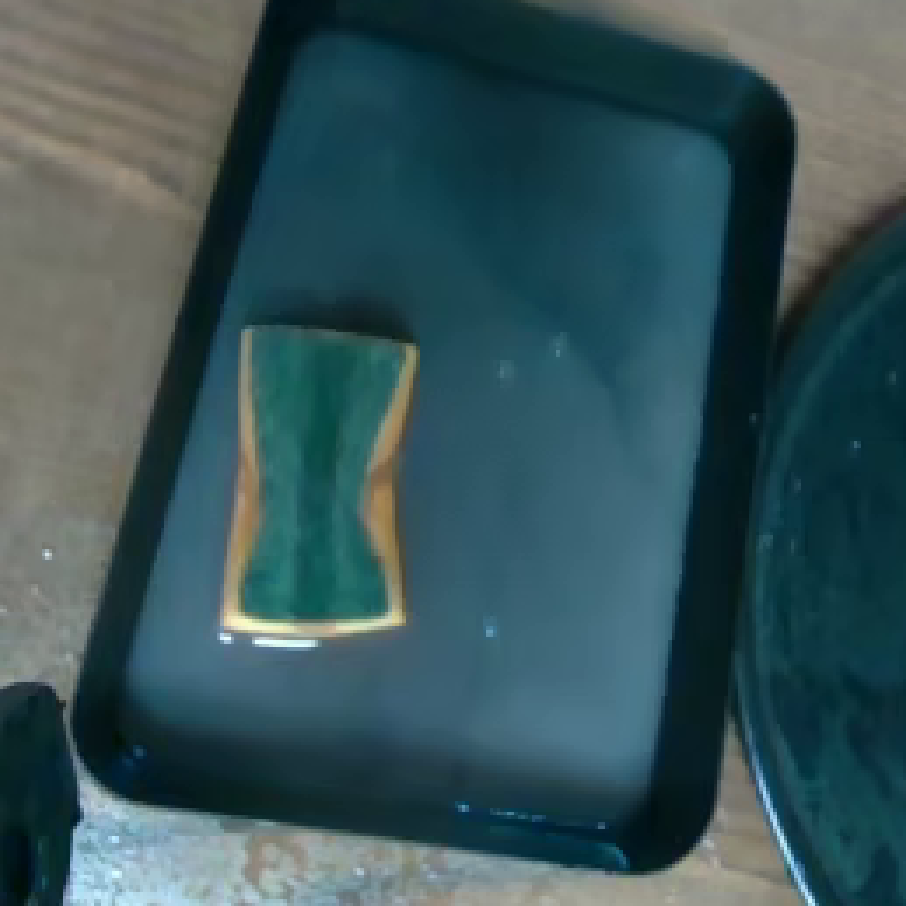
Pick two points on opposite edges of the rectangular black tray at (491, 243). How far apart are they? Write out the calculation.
Actual span ~ 19.9 cm
Edges: (164, 365), (748, 455)
Span in the image = sqrt((748 - 164)**2 + (455 - 365)**2) = 591 px
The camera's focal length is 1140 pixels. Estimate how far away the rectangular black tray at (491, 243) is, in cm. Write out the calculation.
Depth = focal length * actual span / span in the image = 1140 * 19.9 / 591 = 38.4 cm
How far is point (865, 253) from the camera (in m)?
0.436
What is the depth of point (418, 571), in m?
0.374
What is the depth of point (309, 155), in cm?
39.9
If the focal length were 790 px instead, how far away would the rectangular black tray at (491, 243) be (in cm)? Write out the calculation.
Depth = focal length * actual span / span in the image = 790 * 19.9 / 591 = 26.6 cm
